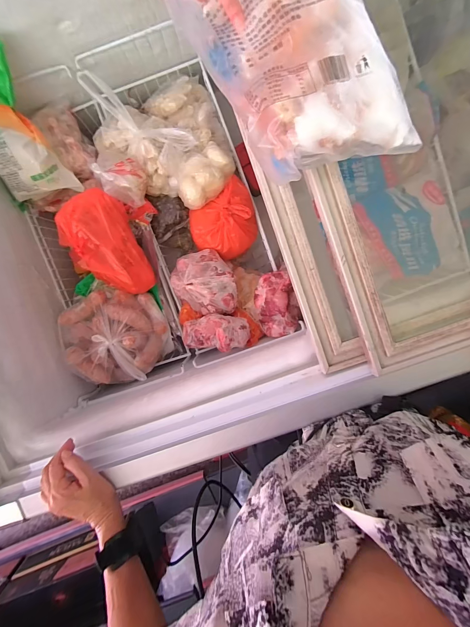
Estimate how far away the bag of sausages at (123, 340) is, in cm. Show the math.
Edges: (59, 336), (171, 336)
Actual size ≈ 27.8 cm
Size in the image = 171 − 59 = 112 px
Focal length ≈ 280 px
Distance from the camera = focal length × actual size / size in the image = 280 × 27.8 / 112 = 69.5 cm
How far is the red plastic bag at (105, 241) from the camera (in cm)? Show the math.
Edges: (89, 189), (135, 294)
Actual size ≈ 26.2 cm
Size in the image = √((135 − 89)² + (294 − 189)²) = 115 px
Distance from the camera = focal length × actual size / size in the image = 280 × 26.2 / 115 = 63.8 cm
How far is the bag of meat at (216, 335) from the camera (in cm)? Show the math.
Edges: (182, 329), (250, 336)
Actual size ≈ 16.7 cm
Size in the image = √((250 − 182)² + (336 − 329)²) = 68 px
Distance from the camera = focal length × actual size / size in the image = 280 × 16.7 / 68 = 68.8 cm
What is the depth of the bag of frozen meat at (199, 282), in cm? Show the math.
Edges: (170, 282), (235, 282)
Actual size ≈ 16.1 cm
Size in the image = 235 − 170 = 65 px
Distance from the camera = focal length × actual size / size in the image = 280 × 16.1 / 65 = 69.4 cm
